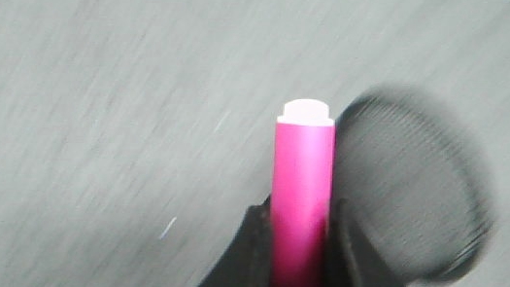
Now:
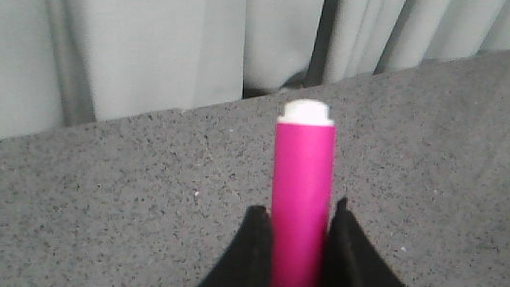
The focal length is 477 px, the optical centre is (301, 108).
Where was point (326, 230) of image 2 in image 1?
on the gripper
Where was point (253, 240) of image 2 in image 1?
on the gripper
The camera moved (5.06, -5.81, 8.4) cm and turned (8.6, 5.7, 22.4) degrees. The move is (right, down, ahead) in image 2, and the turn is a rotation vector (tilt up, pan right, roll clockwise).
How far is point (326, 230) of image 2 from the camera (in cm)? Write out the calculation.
In image 1: it moves with the camera, so can't triangulate
Depth by eye ≈ 10.8 cm
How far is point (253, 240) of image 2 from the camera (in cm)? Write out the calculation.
In image 1: it moves with the camera, so can't triangulate
Depth by eye ≈ 9.4 cm
